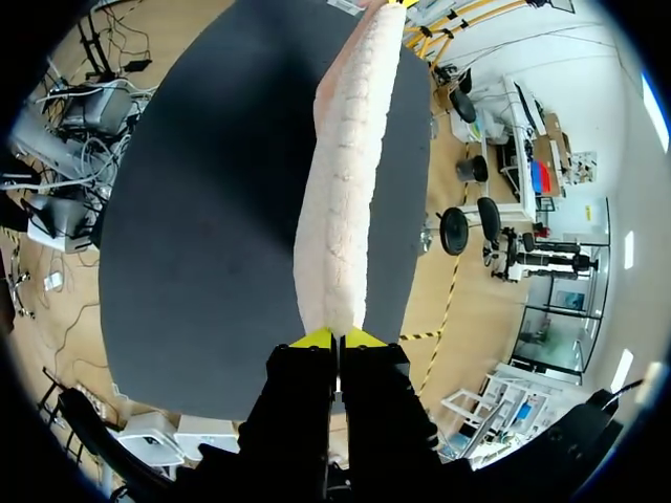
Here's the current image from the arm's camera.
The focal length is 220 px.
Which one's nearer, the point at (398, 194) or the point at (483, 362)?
The point at (398, 194) is closer.
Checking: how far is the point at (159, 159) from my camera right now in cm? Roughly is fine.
Maybe 26 cm.
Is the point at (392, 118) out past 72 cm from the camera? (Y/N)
N
